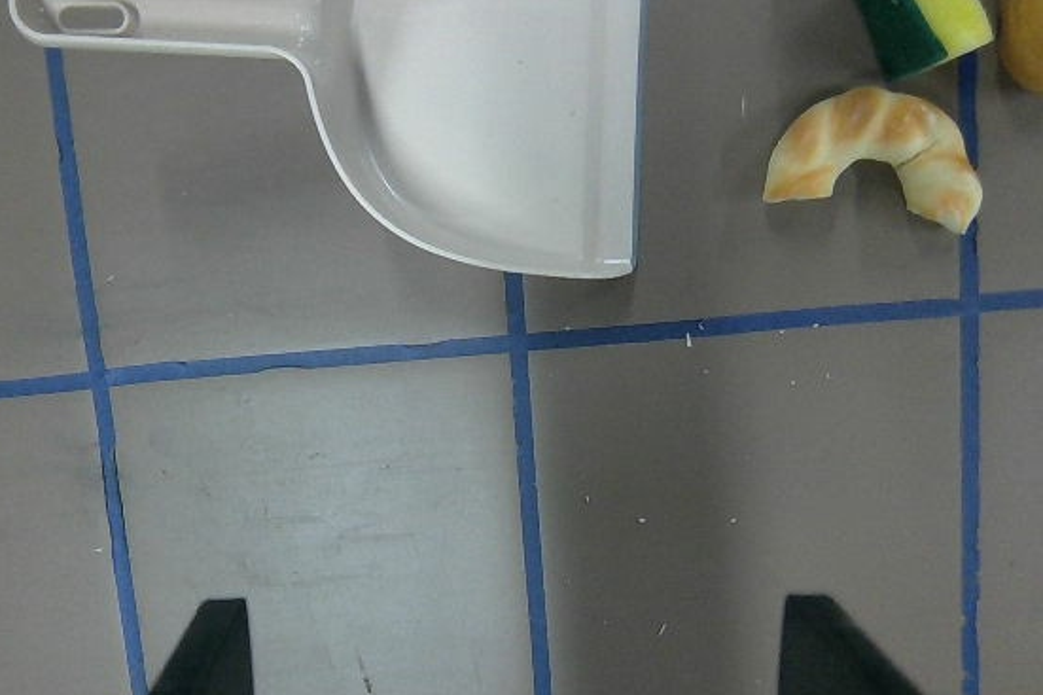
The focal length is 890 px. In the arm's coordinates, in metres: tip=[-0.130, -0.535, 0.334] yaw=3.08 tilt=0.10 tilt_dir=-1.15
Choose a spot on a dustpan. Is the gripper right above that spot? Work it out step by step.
Dustpan: pixel (483, 88)
Going straight down, the gripper lands at: (515, 387)
Offset right in the picture ≈ -0.016 m
Offset up in the picture ≈ 0.159 m
Picture right, in the arm's axes = (cos(yaw), sin(yaw)) = (cos(3.08), sin(3.08)) = (-0.998, 0.062)
Picture up, in the arm's axes = (-sin(yaw), cos(yaw)) = (-0.062, -0.998)
Move = offset right × picture right + offset up × picture up = -0.016 × (-0.998, 0.062) + 0.159 × (-0.062, -0.998) = (0.006, -0.160) m
Target = tip + move = (-0.130, -0.535) + (0.006, -0.160) = (-0.124, -0.695) m
Distance to move = √(0.006² + (-0.160)²) = 0.160 m
Lined up (within 0.02 m)? 0.160 ≥ 0.02, so no
